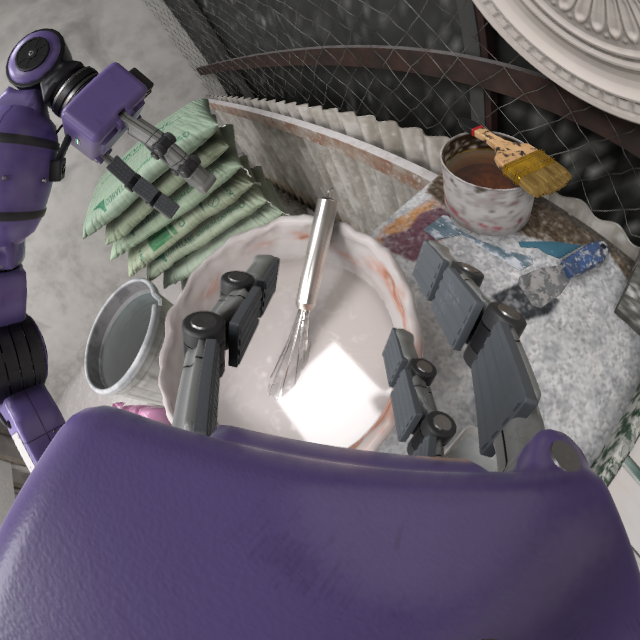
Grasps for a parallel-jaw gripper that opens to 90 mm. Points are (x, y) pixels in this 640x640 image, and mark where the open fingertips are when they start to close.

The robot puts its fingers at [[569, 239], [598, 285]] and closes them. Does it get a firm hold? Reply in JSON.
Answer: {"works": false, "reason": "blocked"}

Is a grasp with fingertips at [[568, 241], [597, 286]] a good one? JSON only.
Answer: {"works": false, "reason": "blocked"}

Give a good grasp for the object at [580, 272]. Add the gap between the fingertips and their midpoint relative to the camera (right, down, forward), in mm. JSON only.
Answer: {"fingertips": [[574, 246], [596, 276]], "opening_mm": 52, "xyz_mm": [351, -78, 293]}

